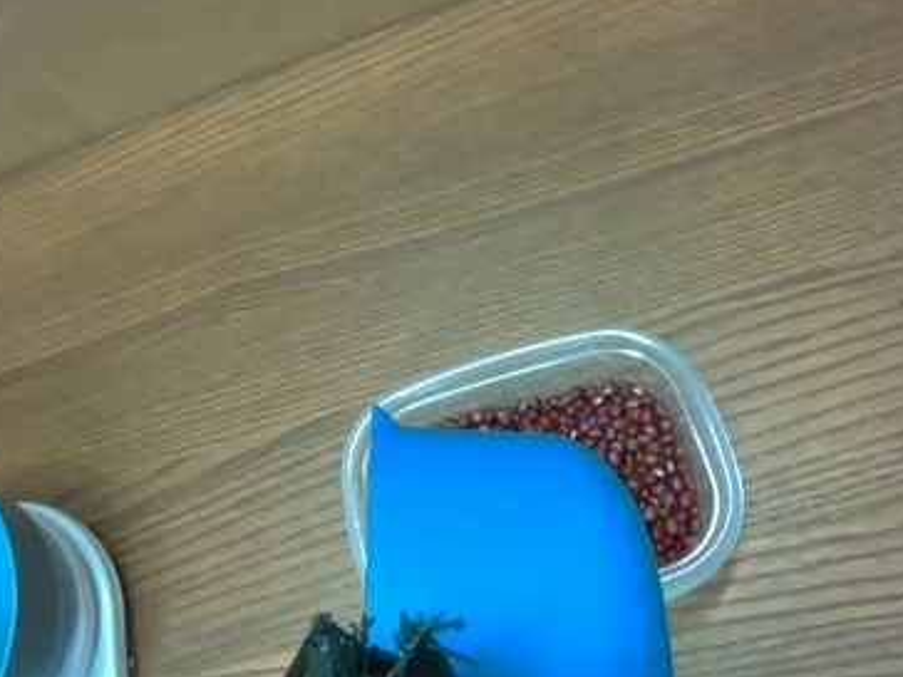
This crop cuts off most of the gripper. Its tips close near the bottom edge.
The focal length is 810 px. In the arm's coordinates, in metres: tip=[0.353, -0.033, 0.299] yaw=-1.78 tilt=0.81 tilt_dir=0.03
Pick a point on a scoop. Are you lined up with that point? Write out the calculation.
Scoop: at (512, 603)
Spot straight below the gripper: (554, 671)
Offset right in the image ~ 0.015 m, after correcting for the viewing angle (in raw pixels, the point is left of the landing spot)
Offset up in the image ~ 0.007 m
Image right, in the arm's axes = (cos(yaw), sin(yaw)) = (cos(-1.78), sin(-1.78)) = (-0.208, -0.978)
Image up, in the arm's axes = (-sin(yaw), cos(yaw)) = (0.978, -0.208)
Move = offset right * image right + offset up * image up = 0.015 * (-0.208, -0.978) + 0.007 * (0.978, -0.208) = (0.004, -0.016) m
Target = tip + move = (0.353, -0.033) + (0.004, -0.016) = (0.357, -0.049) m
Length of the move = sqrt(0.004**2 + (-0.016)**2) = 0.016 m
Lined up (within 0.02 m)? 0.016 < 0.02, so yes
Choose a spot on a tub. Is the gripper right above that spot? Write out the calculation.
Tub: at (725, 492)
Spot straight below the gripper: (554, 671)
Offset right in the image ~ 0.075 m
Offset up in the image ~ 0.067 m
Image right, in the arm's axes = (cos(yaw), sin(yaw)) = (cos(-1.78), sin(-1.78)) = (-0.208, -0.978)
Image up, in the arm's axes = (-sin(yaw), cos(yaw)) = (0.978, -0.208)
Move = offset right * image right + offset up * image up = 0.075 * (-0.208, -0.978) + 0.067 * (0.978, -0.208) = (0.050, -0.087) m
Target = tip + move = (0.353, -0.033) + (0.050, -0.087) = (0.403, -0.120) m
Length of the move = sqrt(0.050**2 + (-0.087)**2) = 0.100 m
Lined up (within 0.02 m)? 0.100 >= 0.02, so no
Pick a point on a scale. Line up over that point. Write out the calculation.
Scale: at (90, 653)
Spot straight below the gripper: (554, 671)
Offset right in the image ~ -0.229 m
Offset up in the image ~ 0.007 m
Image right, in the arm's axes = (cos(yaw), sin(yaw)) = (cos(-1.78), sin(-1.78)) = (-0.208, -0.978)
Image up, in the arm's axes = (-sin(yaw), cos(yaw)) = (0.978, -0.208)
Move = offset right * image right + offset up * image up = -0.229 * (-0.208, -0.978) + 0.007 * (0.978, -0.208) = (0.054, 0.223) m
Target = tip + move = (0.353, -0.033) + (0.054, 0.223) = (0.407, 0.190) m
Length of the move = sqrt(0.054**2 + 0.223**2) = 0.229 m
Lined up to begin with (within 0.02 m)? 0.229 >= 0.02, so no
